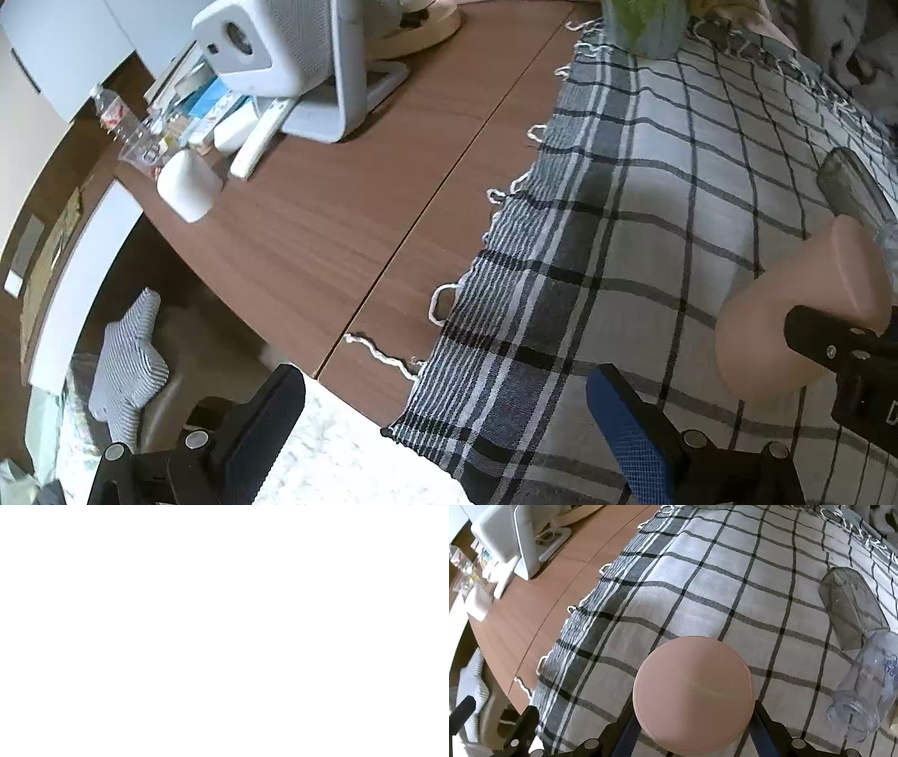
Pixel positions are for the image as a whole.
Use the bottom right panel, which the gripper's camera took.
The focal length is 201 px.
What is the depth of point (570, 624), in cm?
22.6
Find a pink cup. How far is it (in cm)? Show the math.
Position in the image: (693, 694)
Opposite edges: (633, 702), (752, 688)
Size in pixels = sqrt((752 - 633)^2 + (702 - 688)^2) = 120 px
Real size ≈ 5.6 cm
Distance = focal length * real size / size in pixels = 201 * 5.6 / 120 = 9.4 cm
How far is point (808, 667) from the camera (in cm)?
19.4
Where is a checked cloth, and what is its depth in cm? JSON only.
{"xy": [724, 566], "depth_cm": 24.2}
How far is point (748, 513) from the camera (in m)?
0.288
